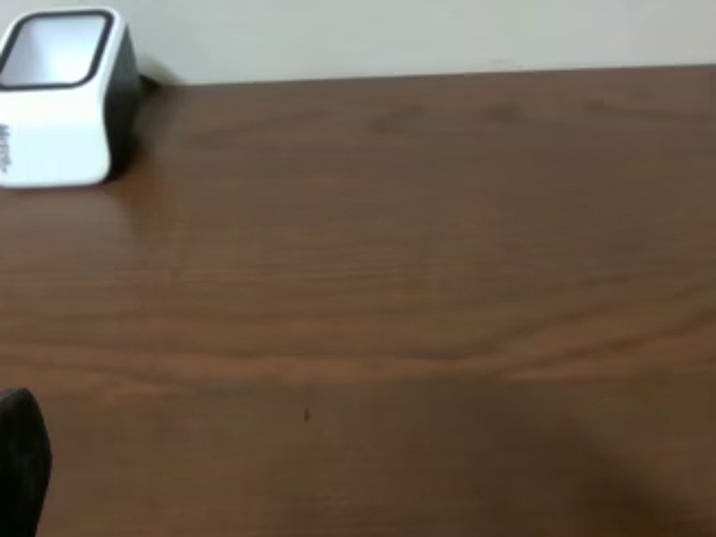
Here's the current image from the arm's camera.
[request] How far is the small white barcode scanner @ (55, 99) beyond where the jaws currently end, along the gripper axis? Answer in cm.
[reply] Still 35.3 cm.
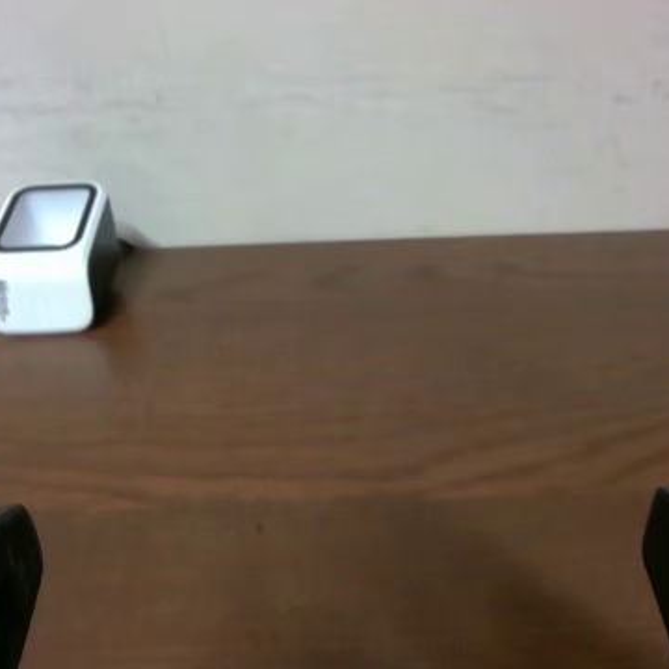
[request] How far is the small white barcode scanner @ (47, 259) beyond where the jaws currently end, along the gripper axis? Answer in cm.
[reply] Still 35.3 cm.
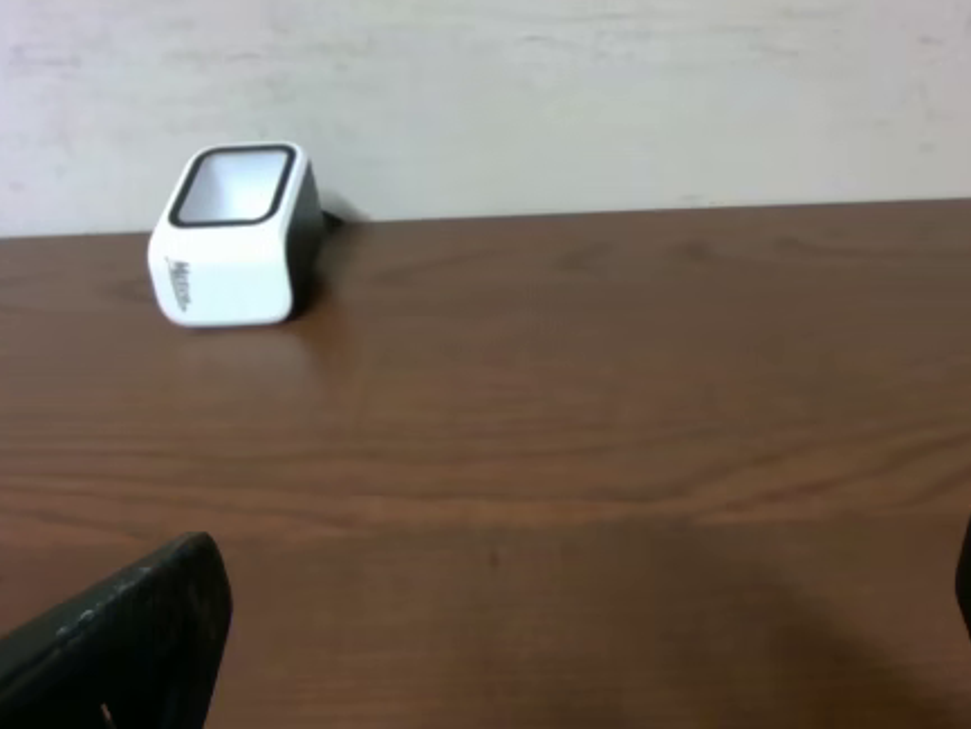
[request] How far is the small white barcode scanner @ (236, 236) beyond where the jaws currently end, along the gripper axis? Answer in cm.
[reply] Still 35.3 cm.
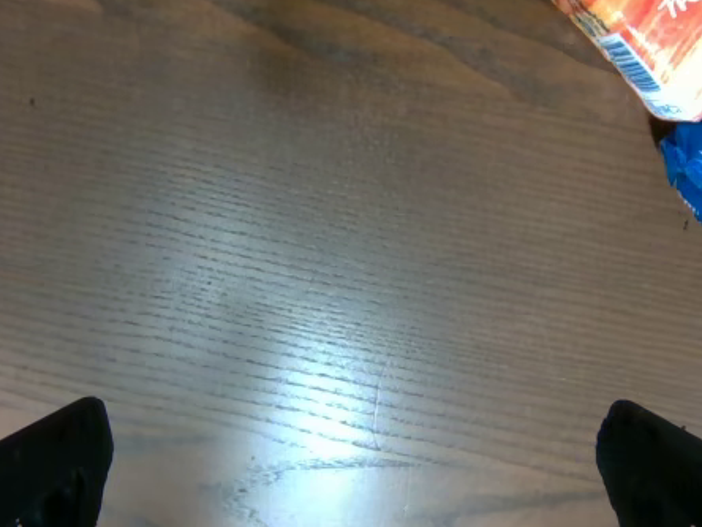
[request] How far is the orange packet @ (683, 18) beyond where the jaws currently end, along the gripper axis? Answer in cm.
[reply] Still 12.1 cm.
